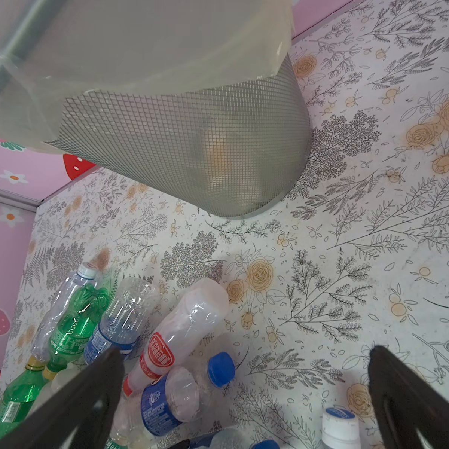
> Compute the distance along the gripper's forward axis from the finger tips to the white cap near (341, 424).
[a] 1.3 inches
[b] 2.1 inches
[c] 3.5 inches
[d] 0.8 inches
[b]
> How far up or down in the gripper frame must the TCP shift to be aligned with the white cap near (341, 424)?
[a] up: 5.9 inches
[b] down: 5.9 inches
[b]
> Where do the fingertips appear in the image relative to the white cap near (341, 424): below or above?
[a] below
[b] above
[b]
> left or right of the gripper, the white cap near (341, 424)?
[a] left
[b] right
[b]
